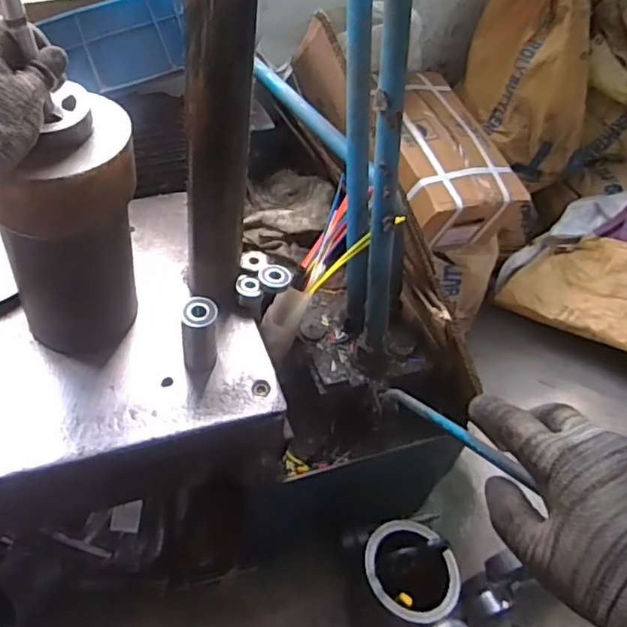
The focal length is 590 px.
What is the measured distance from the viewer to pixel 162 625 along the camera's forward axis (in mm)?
904

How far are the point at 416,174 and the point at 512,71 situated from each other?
364mm

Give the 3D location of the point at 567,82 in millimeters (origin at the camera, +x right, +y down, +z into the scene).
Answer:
(507, -491, 1255)

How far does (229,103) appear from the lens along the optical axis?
519 mm

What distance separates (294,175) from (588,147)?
2.410ft

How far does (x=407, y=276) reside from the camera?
820 mm

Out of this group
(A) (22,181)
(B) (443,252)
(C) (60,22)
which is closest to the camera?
(A) (22,181)

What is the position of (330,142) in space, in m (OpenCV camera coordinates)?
(0.016, -0.240, 0.790)

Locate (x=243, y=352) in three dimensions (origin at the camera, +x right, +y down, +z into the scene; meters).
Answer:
(-0.089, 0.038, 0.699)

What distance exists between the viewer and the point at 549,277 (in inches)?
54.50

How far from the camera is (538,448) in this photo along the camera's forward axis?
368 mm

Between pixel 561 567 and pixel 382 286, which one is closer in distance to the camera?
pixel 561 567

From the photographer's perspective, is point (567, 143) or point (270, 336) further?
point (567, 143)

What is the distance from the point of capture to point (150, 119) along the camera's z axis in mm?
882

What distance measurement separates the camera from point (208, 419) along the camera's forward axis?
63.5 cm

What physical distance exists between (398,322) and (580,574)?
1.770 ft

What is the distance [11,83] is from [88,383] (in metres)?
0.346

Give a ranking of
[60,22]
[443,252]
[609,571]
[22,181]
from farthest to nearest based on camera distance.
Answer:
1. [443,252]
2. [60,22]
3. [22,181]
4. [609,571]

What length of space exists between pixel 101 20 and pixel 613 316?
3.663 ft

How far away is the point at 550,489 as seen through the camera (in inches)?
13.95

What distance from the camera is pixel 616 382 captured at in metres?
1.336

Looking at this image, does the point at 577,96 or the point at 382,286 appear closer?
the point at 382,286

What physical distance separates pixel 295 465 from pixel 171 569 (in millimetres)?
290
